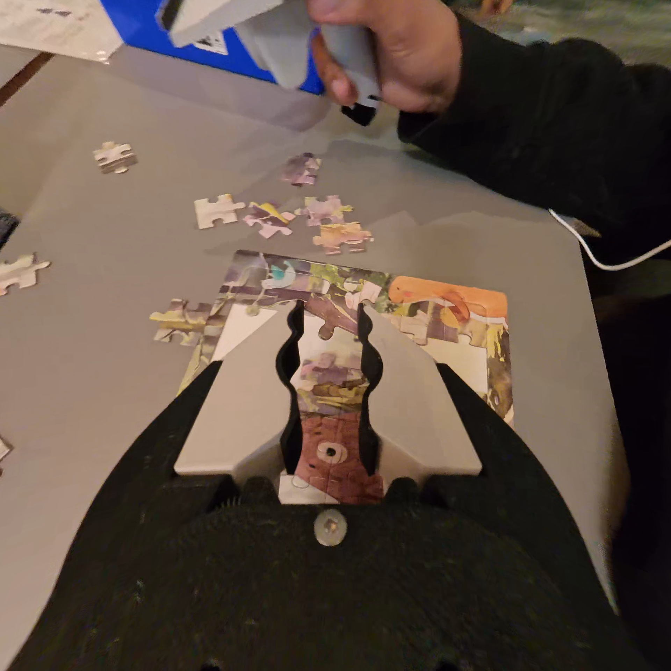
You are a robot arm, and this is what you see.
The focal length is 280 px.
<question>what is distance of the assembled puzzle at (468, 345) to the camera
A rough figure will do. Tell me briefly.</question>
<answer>About 201 mm from the camera.</answer>
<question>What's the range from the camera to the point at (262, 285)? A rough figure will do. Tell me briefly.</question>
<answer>I'd estimate 217 mm.</answer>
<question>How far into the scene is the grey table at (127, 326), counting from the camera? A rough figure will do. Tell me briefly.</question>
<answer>About 202 mm.</answer>
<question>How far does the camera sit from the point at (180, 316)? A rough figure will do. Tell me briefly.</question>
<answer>Close to 206 mm.</answer>
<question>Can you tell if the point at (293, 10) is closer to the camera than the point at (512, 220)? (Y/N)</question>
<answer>Y</answer>
